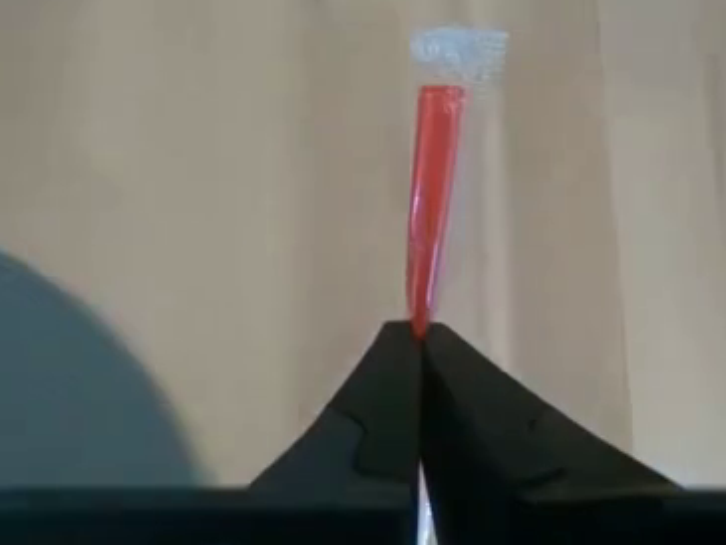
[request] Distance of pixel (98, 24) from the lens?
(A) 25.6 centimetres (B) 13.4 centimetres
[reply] (A) 25.6 centimetres
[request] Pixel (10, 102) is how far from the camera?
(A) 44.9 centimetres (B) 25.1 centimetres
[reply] (B) 25.1 centimetres
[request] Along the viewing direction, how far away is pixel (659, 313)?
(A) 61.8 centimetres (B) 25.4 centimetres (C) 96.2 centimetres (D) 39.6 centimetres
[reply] (B) 25.4 centimetres
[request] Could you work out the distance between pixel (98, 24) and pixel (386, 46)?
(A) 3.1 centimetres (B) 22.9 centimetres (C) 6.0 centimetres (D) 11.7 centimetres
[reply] (D) 11.7 centimetres
